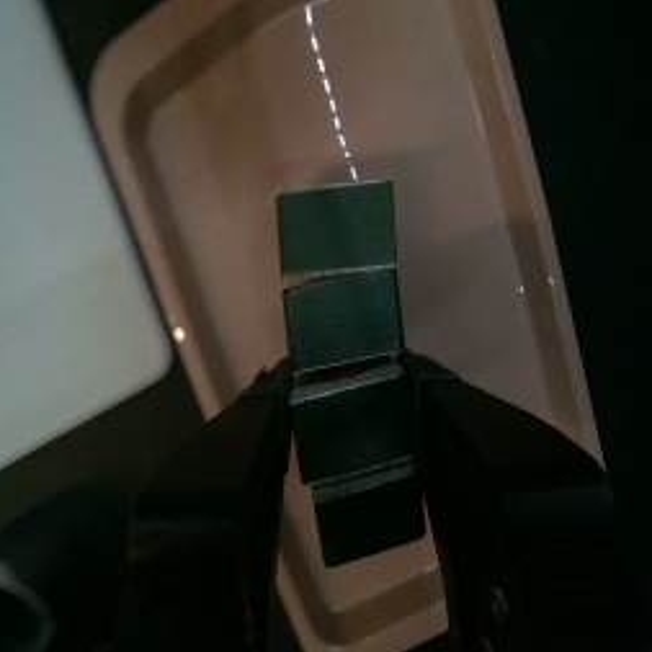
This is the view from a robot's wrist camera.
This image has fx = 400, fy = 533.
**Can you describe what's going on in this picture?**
Two black gripper fingers are around a row of dark green blocks above a pinkish tray, with a white surface off to the left.

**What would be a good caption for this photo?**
A black gripper holds a row of dark green blocks over a pinkish tray.

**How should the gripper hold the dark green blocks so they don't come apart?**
Gently and evenly from both sides

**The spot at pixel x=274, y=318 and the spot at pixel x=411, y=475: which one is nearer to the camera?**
the spot at pixel x=411, y=475

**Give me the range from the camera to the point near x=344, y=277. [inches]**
about 4.8 inches

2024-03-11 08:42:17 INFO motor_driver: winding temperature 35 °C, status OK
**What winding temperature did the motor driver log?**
35 °C

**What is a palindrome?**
A palindrome is a word or phrase that reads the same forwards and backwards, such as "level".

